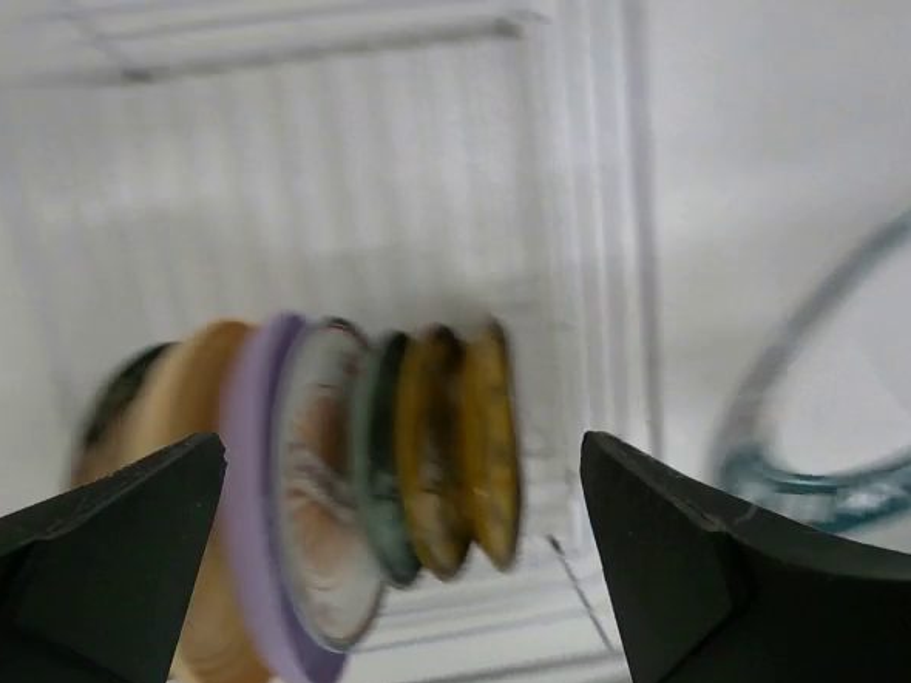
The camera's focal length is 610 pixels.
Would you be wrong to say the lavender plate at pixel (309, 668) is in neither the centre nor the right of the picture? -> No.
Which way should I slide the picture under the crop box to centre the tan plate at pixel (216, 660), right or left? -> Right.
